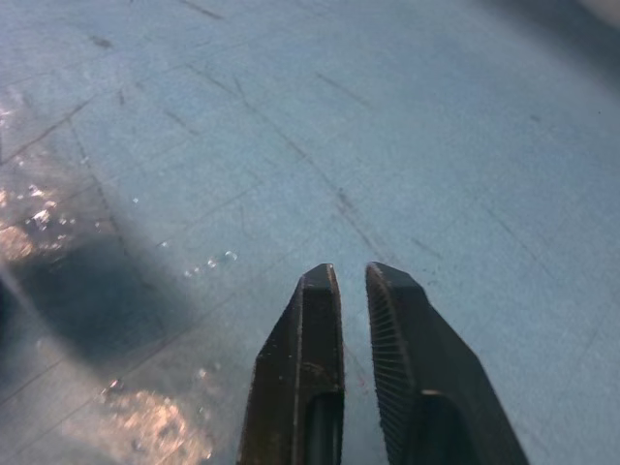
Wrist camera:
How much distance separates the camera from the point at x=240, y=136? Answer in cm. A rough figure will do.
18 cm

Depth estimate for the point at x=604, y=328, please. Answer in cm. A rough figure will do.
17 cm

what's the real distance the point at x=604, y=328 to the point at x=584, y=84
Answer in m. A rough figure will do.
0.20 m

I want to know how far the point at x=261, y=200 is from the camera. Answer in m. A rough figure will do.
0.17 m

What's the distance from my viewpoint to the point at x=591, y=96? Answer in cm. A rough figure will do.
27 cm

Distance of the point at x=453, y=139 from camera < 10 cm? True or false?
False

